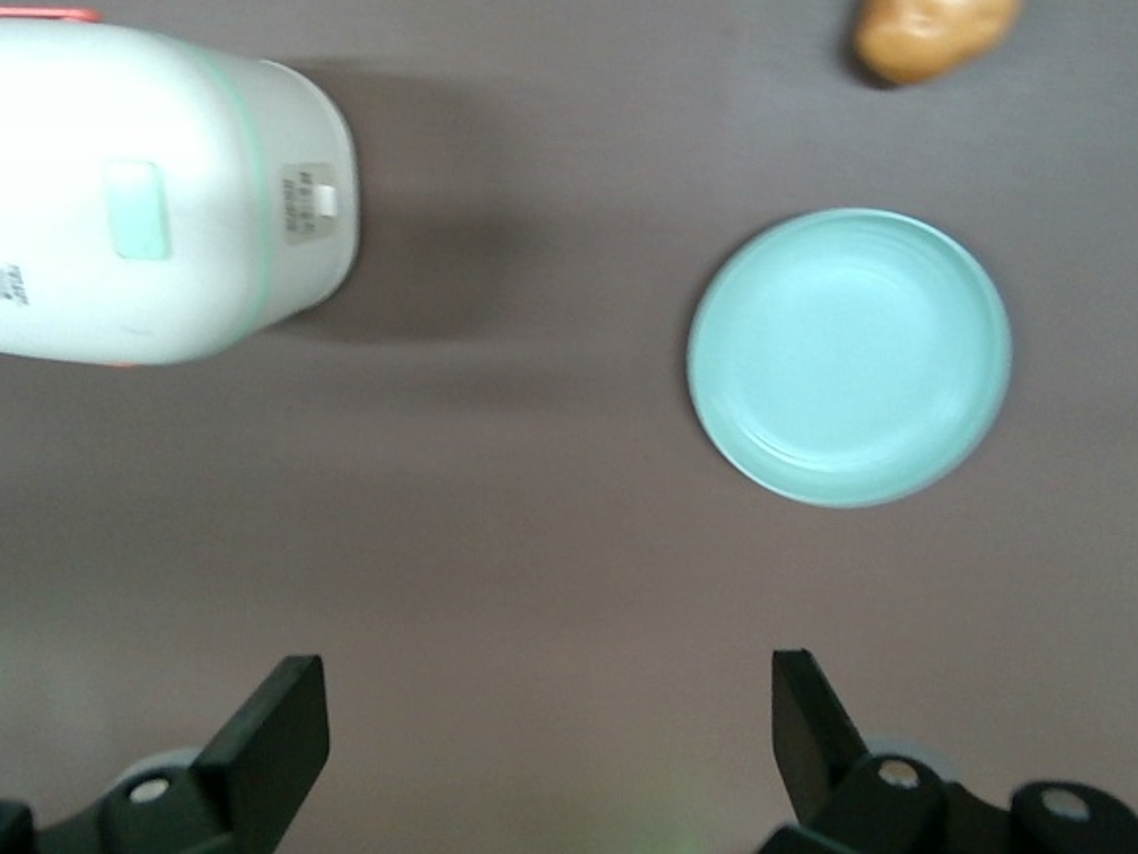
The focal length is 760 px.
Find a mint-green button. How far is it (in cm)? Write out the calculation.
Pixel: (132, 183)
Opposite edges: (130, 161), (143, 258)
Size in pixels = √((143 - 130)² + (258 - 161)²) = 98 px
Physical size ≈ 4.3 cm
Distance from the camera = focal length × physical size / size in pixels = 760 × 4.3 / 98 = 33.3 cm
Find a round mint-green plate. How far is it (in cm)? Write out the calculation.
Pixel: (851, 349)
Opposite edges: (688, 358), (1009, 358)
Size in pixels = 1009 - 688 = 321 px
Physical size ≈ 20.3 cm
Distance from the camera = focal length × physical size / size in pixels = 760 × 20.3 / 321 = 48.1 cm
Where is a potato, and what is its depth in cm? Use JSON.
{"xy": [945, 2], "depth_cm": 39.5}
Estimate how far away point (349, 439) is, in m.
0.57
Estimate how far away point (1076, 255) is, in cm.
47.3
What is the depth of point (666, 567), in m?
0.57
